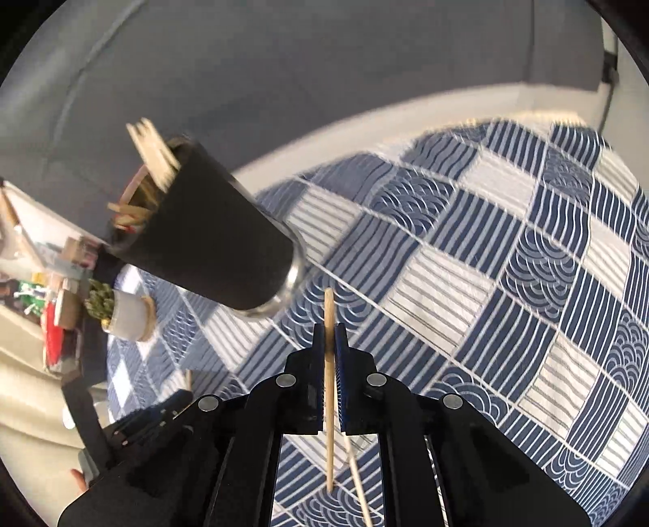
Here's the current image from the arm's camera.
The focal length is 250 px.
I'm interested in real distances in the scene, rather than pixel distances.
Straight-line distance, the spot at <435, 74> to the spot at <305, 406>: 377 millimeters.
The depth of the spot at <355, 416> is 68 millimeters.
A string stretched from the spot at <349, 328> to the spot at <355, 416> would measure 146 millimeters.
